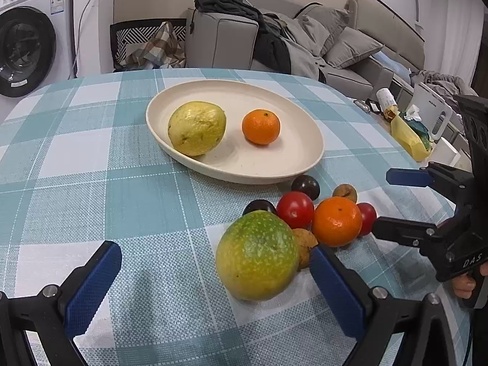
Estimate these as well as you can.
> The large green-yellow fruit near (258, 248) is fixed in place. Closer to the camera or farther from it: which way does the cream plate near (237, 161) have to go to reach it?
Closer
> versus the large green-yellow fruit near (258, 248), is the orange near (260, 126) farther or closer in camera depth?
Farther
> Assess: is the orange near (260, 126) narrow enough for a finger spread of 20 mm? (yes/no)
No
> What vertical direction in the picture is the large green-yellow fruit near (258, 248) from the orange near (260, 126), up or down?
Down
